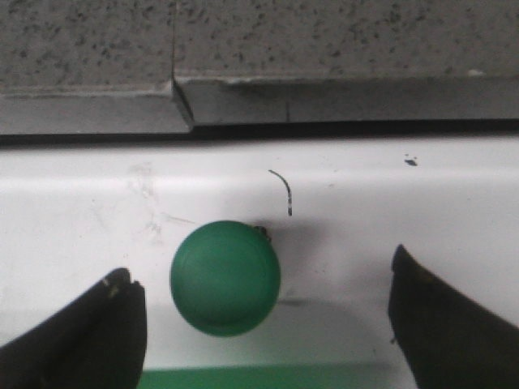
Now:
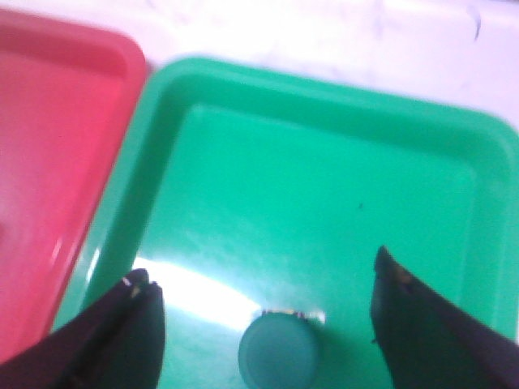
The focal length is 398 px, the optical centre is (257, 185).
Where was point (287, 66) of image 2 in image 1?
[32, 309]
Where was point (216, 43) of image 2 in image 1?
out of view
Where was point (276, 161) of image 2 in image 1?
out of view
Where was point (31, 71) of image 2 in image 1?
out of view
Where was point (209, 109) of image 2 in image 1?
out of view
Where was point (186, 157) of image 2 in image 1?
out of view
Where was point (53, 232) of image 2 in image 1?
out of view
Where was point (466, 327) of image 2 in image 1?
on the gripper
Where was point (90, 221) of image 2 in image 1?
out of view
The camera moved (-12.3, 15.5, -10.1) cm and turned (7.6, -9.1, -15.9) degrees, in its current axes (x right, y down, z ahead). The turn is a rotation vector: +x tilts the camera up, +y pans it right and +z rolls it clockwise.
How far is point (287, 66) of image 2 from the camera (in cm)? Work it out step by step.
Match in image 1: (32, 309)
Lens distortion: small
Corrected for the turn = (32, 309) rotated by (-7.6, 9.1, 15.9) degrees = (71, 300)
Disparity in y = 300 - 66 = 234 px
Pixels from centre = 300 - 185 = 115 px
Depth = (focal length * move down - pixels from centre * move ahead) / disparity = (398 * 15.5 - 115 * (-10.1)) / 234 = (6169 - (-1161.5)) / 234 = 7330.5 / 234 = 31.3 cm
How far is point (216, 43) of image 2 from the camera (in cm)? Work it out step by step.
Match in image 1: out of view, so can't triangulate
Depth ≈ 32.8 cm
